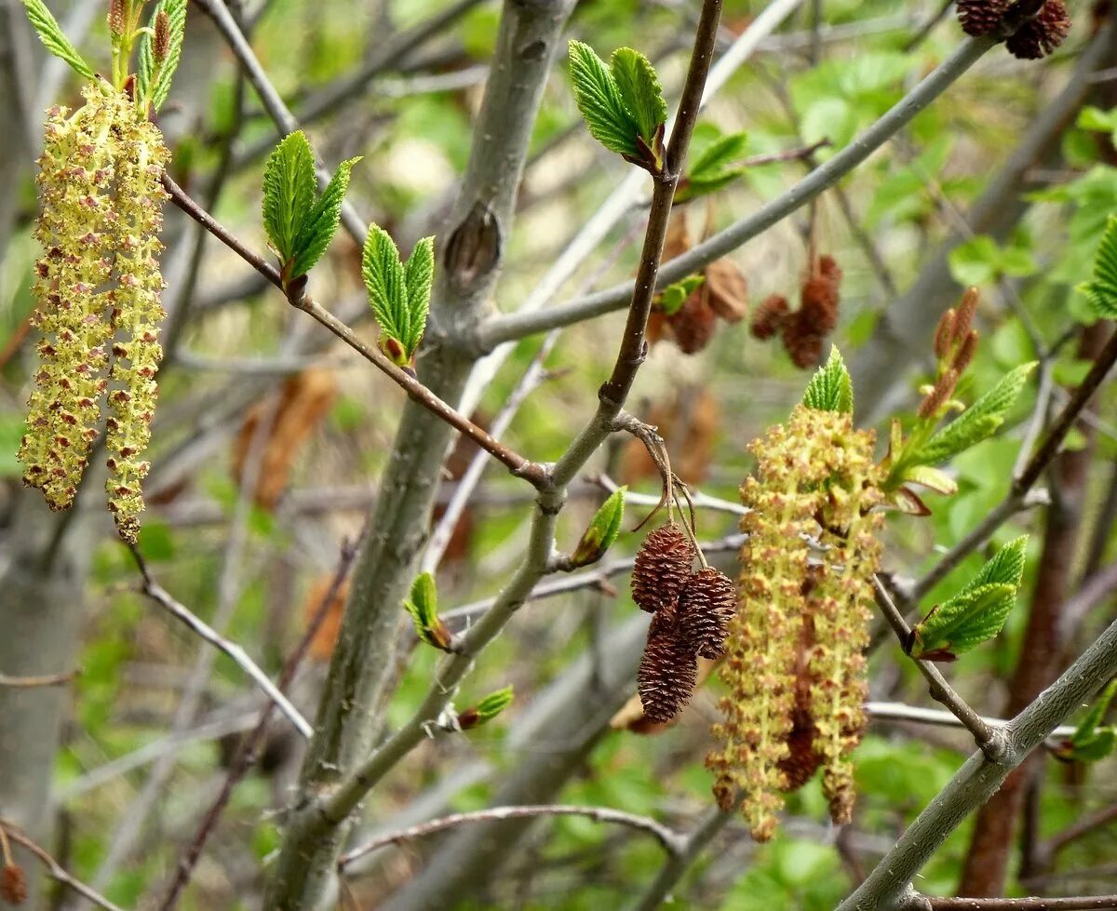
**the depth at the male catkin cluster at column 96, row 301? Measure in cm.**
~23.3 cm

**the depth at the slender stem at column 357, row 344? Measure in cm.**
~24.7 cm

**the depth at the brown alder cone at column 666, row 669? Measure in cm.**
~25.3 cm

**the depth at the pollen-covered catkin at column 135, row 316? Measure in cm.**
~23.4 cm

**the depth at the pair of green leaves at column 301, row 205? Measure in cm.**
~24.5 cm

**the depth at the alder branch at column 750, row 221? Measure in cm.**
~29.7 cm

